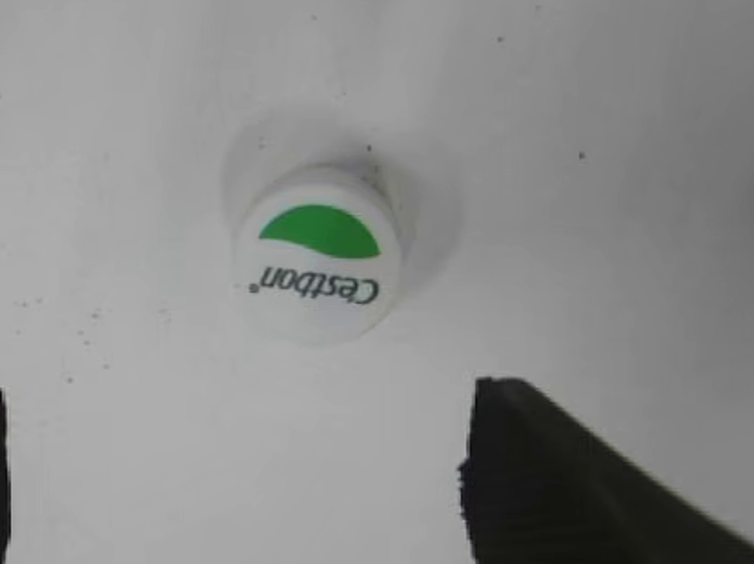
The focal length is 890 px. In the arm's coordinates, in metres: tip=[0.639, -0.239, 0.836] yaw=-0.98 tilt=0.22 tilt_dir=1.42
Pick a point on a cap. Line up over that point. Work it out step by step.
Cap: at (317, 250)
Going straight down, the gripper lands at: (276, 333)
Offset right in the picture ≈ 0.008 m
Offset up in the picture ≈ 0.017 m
Picture right, in the arm's axes = (cos(yaw), sin(yaw)) = (cos(-0.98), sin(-0.98)) = (0.557, -0.830)
Picture up, in the arm's axes = (-sin(yaw), cos(yaw)) = (0.830, 0.557)
Move = offset right · picture right + offset up · picture up = 0.008 · (0.557, -0.830) + 0.017 · (0.830, 0.557) = (0.019, 0.003) m
Goal = tip + move = (0.639, -0.239) + (0.019, 0.003) = (0.658, -0.236) m
Length of the move = √(0.019² + 0.003²) = 0.019 m
Lined up to begin with (within 0.02 m)? 0.019 < 0.02, so yes
